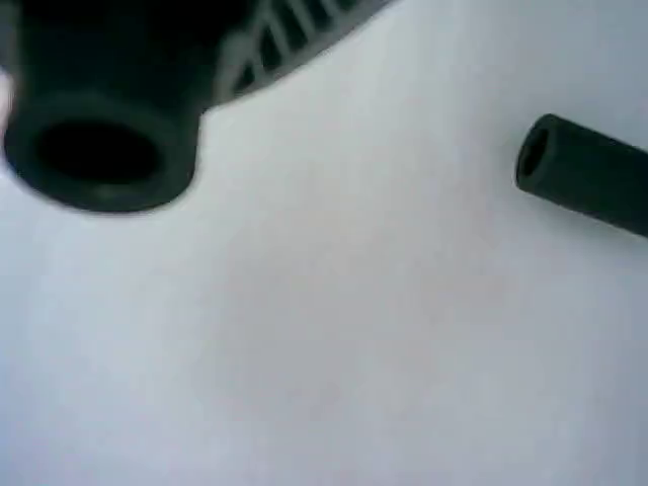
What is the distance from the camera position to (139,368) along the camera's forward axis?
226 millimetres

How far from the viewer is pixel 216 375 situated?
22.5 centimetres

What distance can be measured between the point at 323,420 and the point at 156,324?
95 millimetres

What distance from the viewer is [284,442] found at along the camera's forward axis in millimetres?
221

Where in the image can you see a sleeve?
(101,152)

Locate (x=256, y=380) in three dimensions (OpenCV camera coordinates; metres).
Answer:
(-0.039, 0.067, 0.225)

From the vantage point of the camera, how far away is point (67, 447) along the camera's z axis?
0.722 feet

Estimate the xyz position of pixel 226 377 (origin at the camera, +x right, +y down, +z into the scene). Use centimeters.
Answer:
(-5.4, 6.6, 22.5)

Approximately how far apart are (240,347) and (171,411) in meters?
0.04

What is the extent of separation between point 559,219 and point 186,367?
20.3 centimetres

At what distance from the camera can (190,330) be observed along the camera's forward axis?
22.8cm

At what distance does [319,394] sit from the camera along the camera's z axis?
0.736 feet

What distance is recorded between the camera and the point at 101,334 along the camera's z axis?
228mm

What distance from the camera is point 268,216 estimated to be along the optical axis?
0.773 ft
